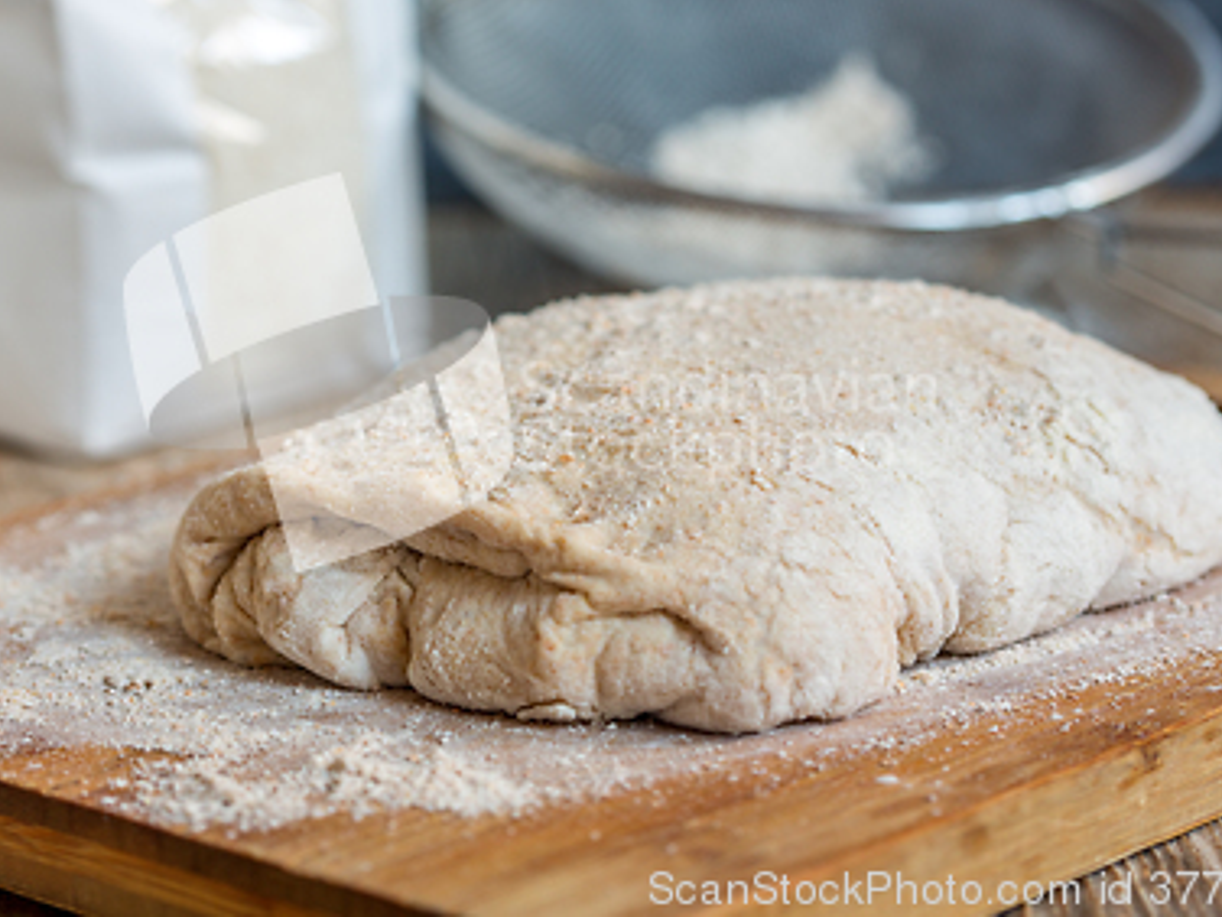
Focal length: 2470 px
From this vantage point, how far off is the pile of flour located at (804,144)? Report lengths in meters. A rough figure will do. Around 0.67 m.
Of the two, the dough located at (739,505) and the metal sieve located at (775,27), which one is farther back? My answer is the metal sieve.
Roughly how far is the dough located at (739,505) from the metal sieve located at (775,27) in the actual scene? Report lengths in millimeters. Just about 316 mm.
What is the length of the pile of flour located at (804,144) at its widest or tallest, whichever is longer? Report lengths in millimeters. About 73 mm, I think.
